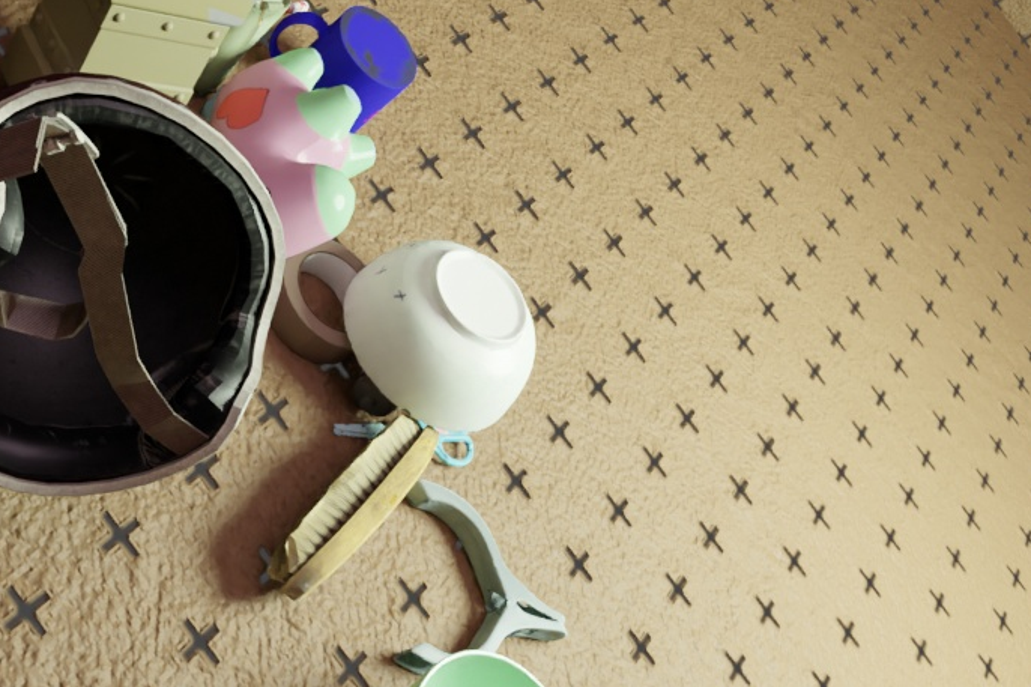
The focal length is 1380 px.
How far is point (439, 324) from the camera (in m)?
0.988
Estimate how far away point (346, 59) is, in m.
1.096
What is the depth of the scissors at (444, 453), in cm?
104.6
